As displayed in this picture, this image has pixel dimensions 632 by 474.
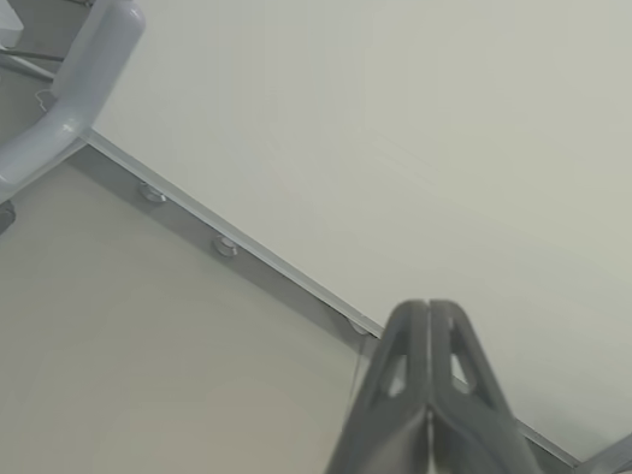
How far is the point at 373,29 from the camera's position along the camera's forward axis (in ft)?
2.108

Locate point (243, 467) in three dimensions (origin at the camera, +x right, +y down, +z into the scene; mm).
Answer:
(-79, 261, 675)

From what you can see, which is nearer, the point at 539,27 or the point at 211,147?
the point at 539,27

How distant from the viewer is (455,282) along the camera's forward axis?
0.793 meters

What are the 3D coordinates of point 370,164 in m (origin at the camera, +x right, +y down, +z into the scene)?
(0.069, -0.089, 0.727)

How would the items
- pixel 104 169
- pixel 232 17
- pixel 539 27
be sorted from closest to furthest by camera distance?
1. pixel 539 27
2. pixel 232 17
3. pixel 104 169

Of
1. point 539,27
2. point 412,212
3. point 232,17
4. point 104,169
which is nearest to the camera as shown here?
point 539,27

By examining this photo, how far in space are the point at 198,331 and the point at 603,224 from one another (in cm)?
53.4

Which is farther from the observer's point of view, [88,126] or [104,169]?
[104,169]

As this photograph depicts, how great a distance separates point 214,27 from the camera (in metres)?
0.682

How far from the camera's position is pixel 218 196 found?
800 millimetres

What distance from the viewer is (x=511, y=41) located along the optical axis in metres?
0.615

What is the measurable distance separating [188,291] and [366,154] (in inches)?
11.70

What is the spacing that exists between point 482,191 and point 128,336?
44.9cm

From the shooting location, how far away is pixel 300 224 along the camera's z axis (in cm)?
79.6

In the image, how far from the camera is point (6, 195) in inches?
26.20

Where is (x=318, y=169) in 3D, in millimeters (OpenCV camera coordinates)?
(7, -83, 746)

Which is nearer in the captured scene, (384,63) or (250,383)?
(384,63)

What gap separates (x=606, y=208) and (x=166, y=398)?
22.40 inches

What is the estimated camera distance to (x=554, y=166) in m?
0.676

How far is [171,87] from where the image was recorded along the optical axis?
2.399 ft

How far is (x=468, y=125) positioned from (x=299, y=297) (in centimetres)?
39.7

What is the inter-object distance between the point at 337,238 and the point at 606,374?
468mm
